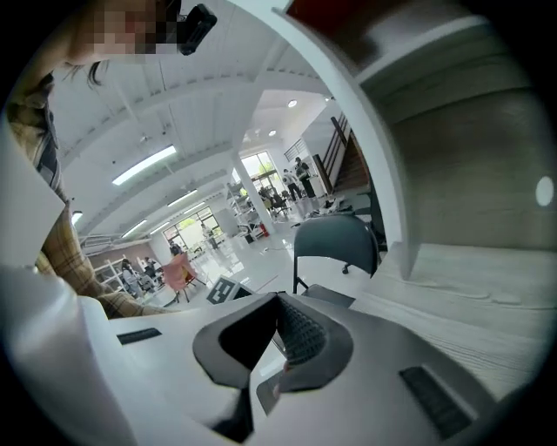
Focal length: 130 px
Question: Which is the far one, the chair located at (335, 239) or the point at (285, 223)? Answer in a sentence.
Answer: Of the chair located at (335, 239) and the point at (285, 223), the camera is farther from the point at (285, 223).

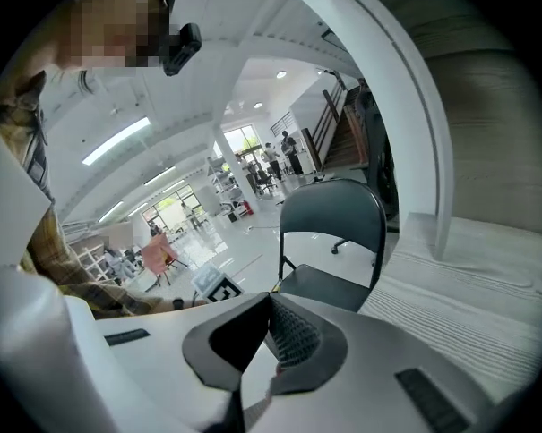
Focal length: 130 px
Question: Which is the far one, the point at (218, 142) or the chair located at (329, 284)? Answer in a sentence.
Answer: Of the point at (218, 142) and the chair located at (329, 284), the camera is farther from the point at (218, 142).

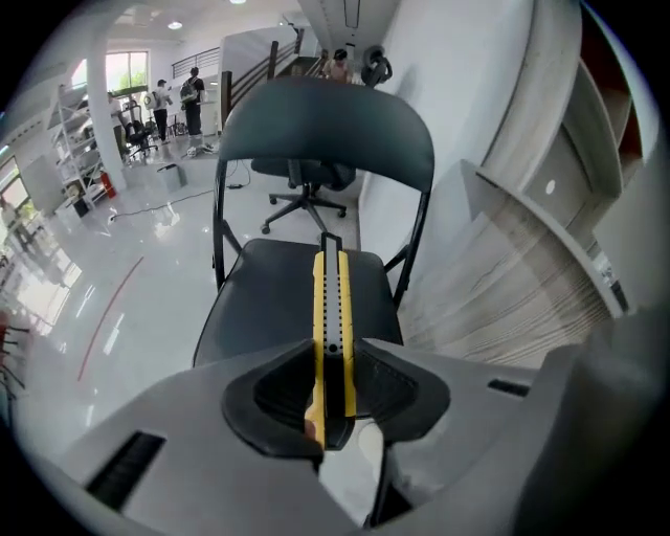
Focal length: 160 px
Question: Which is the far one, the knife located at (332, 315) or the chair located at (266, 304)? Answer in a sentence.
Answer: Of the knife located at (332, 315) and the chair located at (266, 304), the camera is farther from the chair.

